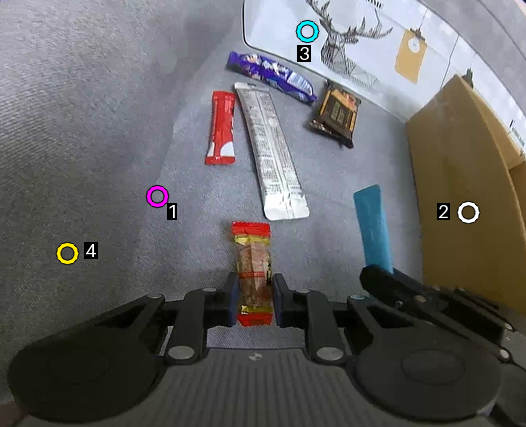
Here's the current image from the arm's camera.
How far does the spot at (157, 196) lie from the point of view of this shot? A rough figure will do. Approx. 179 mm.
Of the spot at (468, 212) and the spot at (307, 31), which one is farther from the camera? The spot at (307, 31).
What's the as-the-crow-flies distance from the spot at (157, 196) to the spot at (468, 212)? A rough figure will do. Approx. 300 mm.
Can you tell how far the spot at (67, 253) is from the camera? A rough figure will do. Approx. 83 mm.
